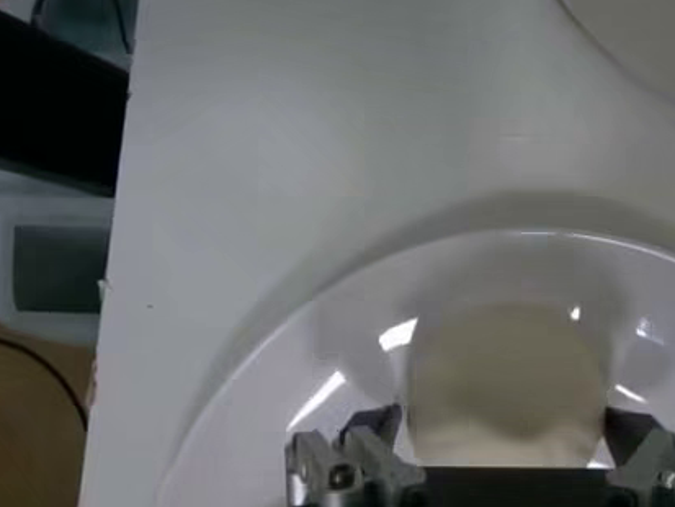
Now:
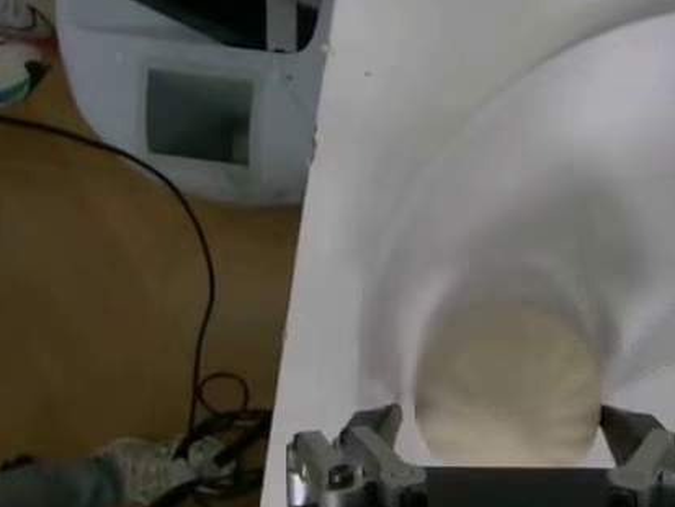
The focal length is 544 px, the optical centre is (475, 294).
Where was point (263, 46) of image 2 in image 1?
hidden
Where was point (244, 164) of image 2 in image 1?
hidden
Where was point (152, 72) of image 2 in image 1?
[19, 229]
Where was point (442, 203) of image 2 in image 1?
[217, 452]
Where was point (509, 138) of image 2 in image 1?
[282, 377]
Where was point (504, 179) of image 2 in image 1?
[284, 416]
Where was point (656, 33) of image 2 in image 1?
[415, 264]
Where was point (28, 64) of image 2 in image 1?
out of view
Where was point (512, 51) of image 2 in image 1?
[294, 275]
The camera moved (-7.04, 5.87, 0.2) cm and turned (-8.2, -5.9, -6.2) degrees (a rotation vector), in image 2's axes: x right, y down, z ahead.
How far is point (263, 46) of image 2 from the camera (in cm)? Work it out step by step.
In image 1: hidden, so can't triangulate
Estimated depth ≈ 77.3 cm
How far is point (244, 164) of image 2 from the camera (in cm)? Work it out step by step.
In image 1: hidden, so can't triangulate
Estimated depth ≈ 81.9 cm
